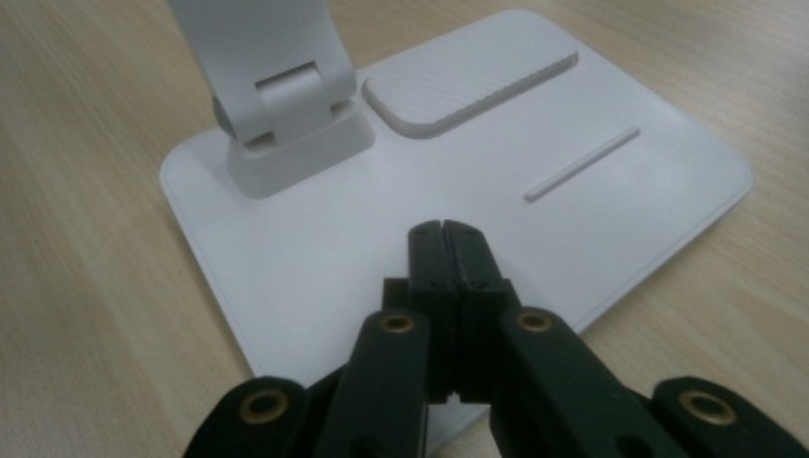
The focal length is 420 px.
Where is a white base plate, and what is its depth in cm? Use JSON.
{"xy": [298, 250], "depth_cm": 11.8}
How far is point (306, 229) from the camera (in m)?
0.122
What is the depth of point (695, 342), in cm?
12.0
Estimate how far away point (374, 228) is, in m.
0.123
